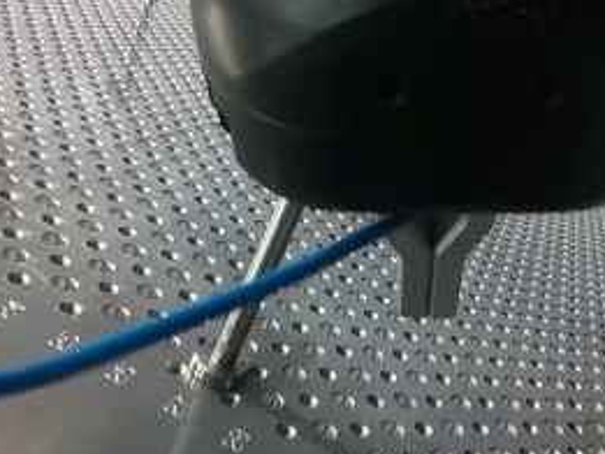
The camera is 5.4 inches above the table.
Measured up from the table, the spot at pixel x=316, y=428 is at 0.0 inches.
